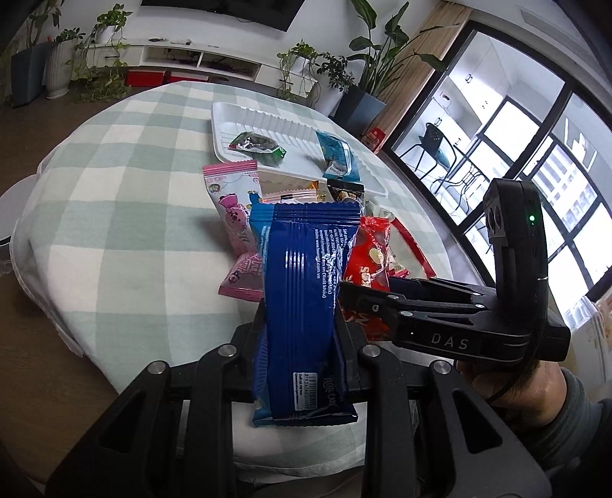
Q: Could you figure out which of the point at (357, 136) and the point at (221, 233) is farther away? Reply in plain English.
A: The point at (357, 136) is farther.
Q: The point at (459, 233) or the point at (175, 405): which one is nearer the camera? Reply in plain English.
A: The point at (175, 405).
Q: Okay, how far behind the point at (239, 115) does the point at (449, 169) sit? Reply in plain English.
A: Looks like 7.0 feet.
